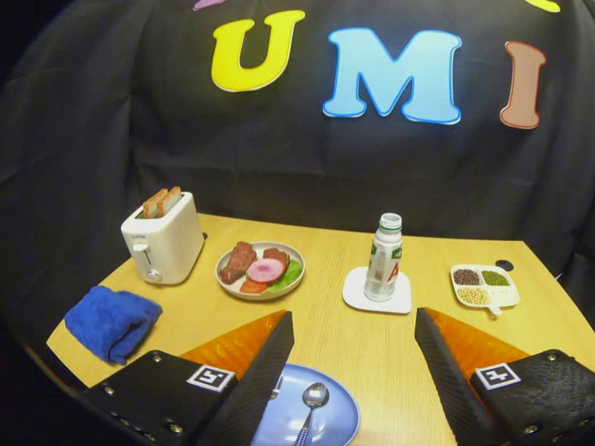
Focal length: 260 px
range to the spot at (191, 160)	84.9 cm
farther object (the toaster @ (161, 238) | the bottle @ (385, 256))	The toaster
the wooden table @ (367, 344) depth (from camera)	38.6 cm
